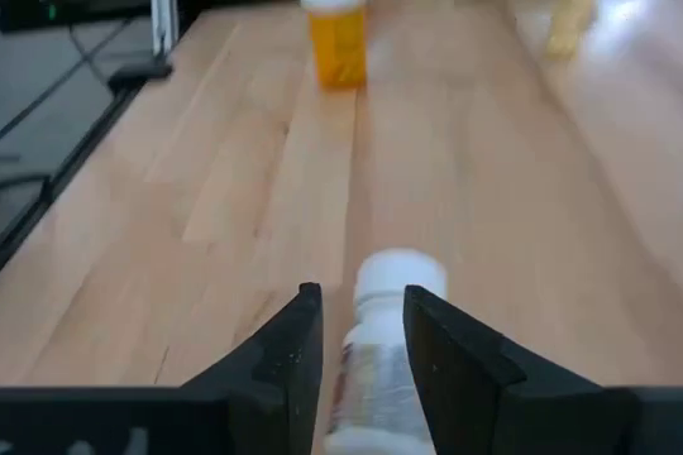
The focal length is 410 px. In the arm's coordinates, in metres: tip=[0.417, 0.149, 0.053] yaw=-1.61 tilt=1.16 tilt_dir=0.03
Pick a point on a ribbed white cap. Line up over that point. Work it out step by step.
Ribbed white cap: at (399, 267)
Spot straight below the gripper: (382, 401)
Gap right in the image ≈ 0.012 m
Gap up in the image ≈ 0.051 m
Image right, in the arm's axes = (cos(yaw), sin(yaw)) = (cos(-1.61), sin(-1.61)) = (-0.039, -0.999)
Image up, in the arm's axes = (-sin(yaw), cos(yaw)) = (0.999, -0.039)
Move = gap right * image right + gap up * image up = 0.012 * (-0.039, -0.999) + 0.051 * (0.999, -0.039) = (0.050, -0.014) m
New position = tip + move = (0.417, 0.149) + (0.050, -0.014) = (0.467, 0.135) m
Distance to move = sqrt(0.050^2 + (-0.014)^2) = 0.052 m
Lined up before the move (within 0.02 m)? 0.052 >= 0.02, so no
